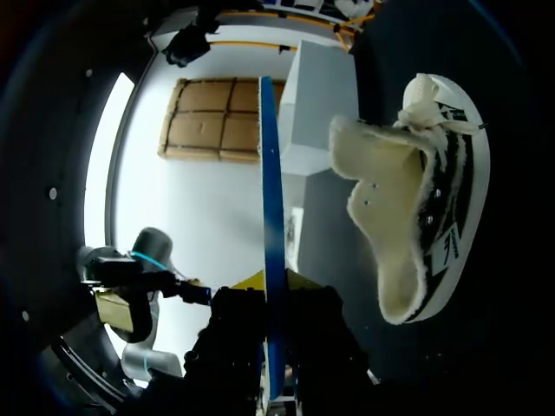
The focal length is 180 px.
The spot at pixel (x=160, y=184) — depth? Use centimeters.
143.1

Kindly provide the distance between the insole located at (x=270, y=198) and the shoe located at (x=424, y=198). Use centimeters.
8.9

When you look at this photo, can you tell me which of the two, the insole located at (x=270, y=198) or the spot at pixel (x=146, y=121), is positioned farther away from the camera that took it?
spot at pixel (x=146, y=121)

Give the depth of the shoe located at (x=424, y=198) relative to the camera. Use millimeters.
81

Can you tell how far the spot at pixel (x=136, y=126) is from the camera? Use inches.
53.6

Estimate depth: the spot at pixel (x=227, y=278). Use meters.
1.527

